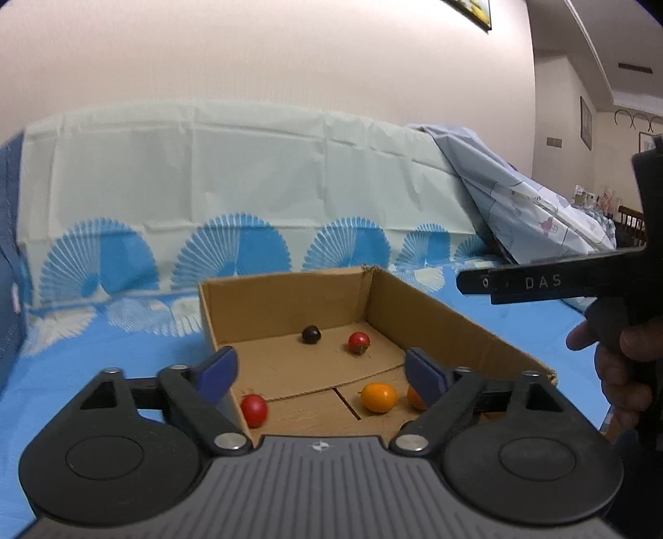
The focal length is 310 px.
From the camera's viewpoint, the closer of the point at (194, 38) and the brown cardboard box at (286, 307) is the brown cardboard box at (286, 307).
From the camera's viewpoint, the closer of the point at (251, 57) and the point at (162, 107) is the point at (162, 107).
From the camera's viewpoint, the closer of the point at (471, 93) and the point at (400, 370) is the point at (400, 370).
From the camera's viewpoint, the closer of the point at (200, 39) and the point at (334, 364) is the point at (334, 364).
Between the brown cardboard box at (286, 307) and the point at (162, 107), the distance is 50.6 centimetres.
